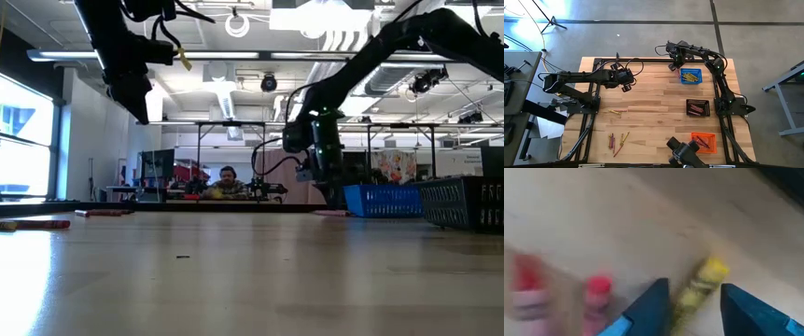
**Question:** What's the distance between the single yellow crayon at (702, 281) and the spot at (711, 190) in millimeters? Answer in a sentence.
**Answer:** The vector from the single yellow crayon at (702, 281) to the spot at (711, 190) has a length of 35 mm.

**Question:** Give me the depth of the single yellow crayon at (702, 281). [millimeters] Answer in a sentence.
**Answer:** The single yellow crayon at (702, 281) appears at a camera distance of 108 mm.

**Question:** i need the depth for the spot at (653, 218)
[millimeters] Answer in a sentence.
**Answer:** In camera coordinates, the spot at (653, 218) has a depth of 98 mm.

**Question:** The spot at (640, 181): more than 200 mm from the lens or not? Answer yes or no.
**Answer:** no

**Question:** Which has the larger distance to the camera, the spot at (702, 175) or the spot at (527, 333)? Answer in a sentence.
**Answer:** Between the spot at (702, 175) and the spot at (527, 333), the greater distance from the camera belongs to the spot at (527, 333).

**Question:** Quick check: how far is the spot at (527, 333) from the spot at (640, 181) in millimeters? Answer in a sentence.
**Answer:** The distance of the spot at (527, 333) from the spot at (640, 181) is about 73 mm.

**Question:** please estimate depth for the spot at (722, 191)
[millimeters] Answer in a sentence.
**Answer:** Along the camera's viewing axis, the spot at (722, 191) is 95 mm out.

